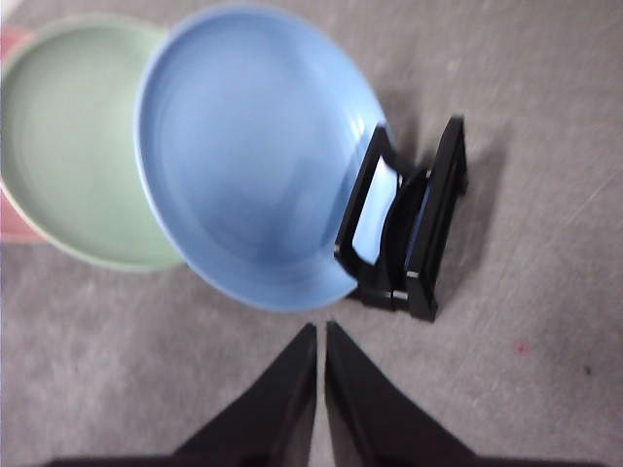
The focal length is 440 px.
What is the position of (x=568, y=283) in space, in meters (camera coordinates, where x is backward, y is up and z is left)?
(-0.288, -0.034, -0.163)

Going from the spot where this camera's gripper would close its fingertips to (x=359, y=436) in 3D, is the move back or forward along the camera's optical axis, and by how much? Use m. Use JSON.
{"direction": "back", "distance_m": 0.052}

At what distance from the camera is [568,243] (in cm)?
30.0

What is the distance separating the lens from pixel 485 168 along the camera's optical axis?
13.64 inches

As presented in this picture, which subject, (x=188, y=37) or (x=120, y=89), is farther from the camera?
(x=120, y=89)

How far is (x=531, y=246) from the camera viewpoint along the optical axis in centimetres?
30.7

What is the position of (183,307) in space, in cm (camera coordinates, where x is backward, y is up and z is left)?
(-36.8, -6.4, 11.4)

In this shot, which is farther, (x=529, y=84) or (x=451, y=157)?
(x=529, y=84)

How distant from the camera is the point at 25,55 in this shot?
0.30m

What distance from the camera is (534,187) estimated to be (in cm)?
32.7

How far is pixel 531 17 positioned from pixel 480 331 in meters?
0.30

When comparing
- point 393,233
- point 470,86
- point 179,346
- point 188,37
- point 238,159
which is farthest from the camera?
point 470,86

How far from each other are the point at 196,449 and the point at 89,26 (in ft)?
1.16

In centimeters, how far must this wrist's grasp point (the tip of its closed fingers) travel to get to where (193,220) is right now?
16.8

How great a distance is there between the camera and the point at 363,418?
0.07 meters

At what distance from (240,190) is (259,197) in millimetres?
15

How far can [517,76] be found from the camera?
379 mm

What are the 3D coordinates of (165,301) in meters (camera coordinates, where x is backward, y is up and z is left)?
(-0.377, -0.059, 0.131)

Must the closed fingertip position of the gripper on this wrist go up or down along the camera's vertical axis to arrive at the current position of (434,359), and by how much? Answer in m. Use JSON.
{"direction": "down", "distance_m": 0.055}

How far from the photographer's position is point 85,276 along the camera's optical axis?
420 millimetres

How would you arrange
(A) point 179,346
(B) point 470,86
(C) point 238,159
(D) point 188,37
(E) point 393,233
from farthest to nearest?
(B) point 470,86 → (A) point 179,346 → (E) point 393,233 → (C) point 238,159 → (D) point 188,37

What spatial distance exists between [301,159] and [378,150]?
0.06 m

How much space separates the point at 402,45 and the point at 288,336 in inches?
12.14

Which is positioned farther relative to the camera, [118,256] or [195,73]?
[118,256]

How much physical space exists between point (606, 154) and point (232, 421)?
0.34m

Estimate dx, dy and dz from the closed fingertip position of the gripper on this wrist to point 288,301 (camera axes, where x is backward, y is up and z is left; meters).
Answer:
(-0.159, -0.015, 0.021)

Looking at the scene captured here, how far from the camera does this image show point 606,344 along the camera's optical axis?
0.26m
